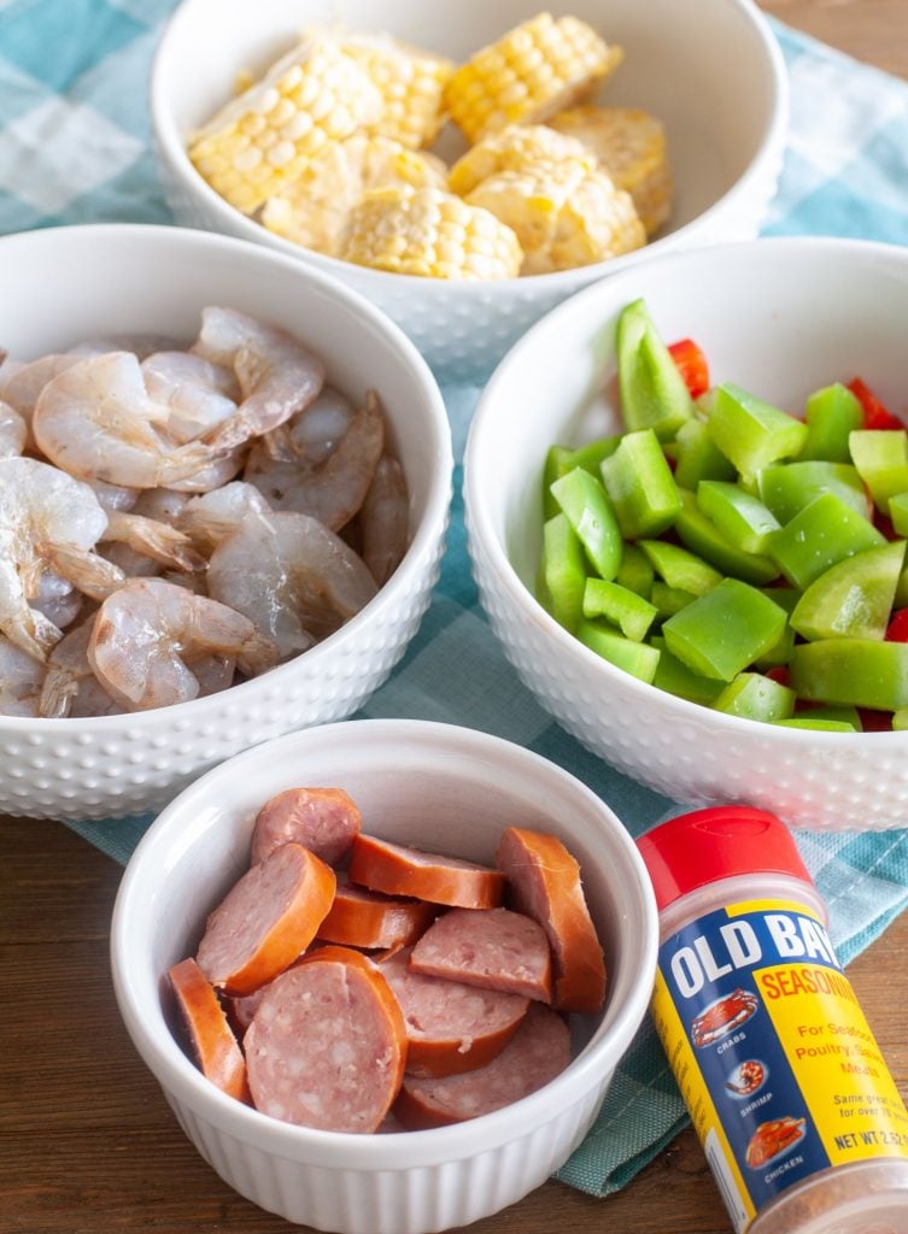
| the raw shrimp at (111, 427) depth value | 633 mm |
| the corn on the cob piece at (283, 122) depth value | 738 mm |
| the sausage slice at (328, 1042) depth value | 540 mm |
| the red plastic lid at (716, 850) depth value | 575 mm |
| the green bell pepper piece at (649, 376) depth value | 688 mm |
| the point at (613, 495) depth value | 664 mm |
